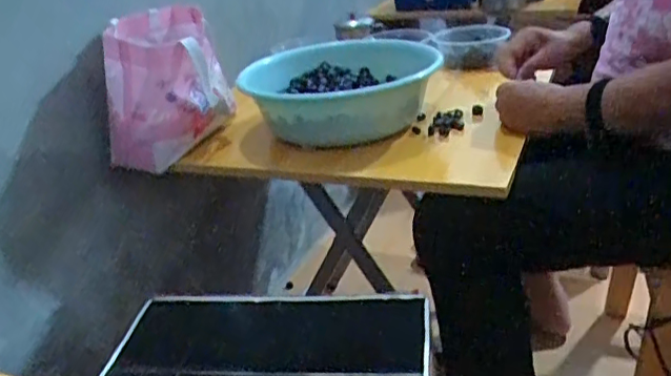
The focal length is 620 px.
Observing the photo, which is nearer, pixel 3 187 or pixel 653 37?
pixel 653 37

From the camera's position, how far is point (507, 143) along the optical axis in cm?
84.5

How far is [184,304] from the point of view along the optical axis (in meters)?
0.86

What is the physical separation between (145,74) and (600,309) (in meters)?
1.05

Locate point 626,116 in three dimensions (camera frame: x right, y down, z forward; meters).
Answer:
(0.342, -0.085, 0.728)

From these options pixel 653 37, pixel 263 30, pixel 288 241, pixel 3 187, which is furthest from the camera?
pixel 288 241

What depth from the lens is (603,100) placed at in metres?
0.71

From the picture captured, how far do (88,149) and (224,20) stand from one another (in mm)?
506

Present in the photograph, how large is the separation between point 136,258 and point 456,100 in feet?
2.34

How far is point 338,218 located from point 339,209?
20 mm

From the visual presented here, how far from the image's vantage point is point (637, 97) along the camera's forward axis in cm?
67.2

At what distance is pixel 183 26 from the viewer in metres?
1.06

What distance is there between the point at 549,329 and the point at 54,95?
3.233 ft

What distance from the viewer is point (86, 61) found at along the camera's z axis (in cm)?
86.1

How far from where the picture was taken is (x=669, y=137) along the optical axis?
666 mm

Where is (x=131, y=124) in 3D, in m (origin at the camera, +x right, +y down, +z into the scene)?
(-0.286, -0.089, 0.868)

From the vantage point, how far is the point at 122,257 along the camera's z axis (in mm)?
944

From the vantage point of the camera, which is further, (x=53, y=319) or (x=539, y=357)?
(x=539, y=357)

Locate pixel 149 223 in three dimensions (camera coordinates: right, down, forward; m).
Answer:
(-0.291, 0.055, 0.971)

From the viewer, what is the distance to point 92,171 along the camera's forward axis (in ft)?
2.94

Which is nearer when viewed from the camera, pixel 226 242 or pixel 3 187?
pixel 3 187

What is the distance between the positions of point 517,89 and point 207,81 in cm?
45.9

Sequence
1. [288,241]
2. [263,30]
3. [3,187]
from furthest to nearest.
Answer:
[288,241] > [263,30] > [3,187]
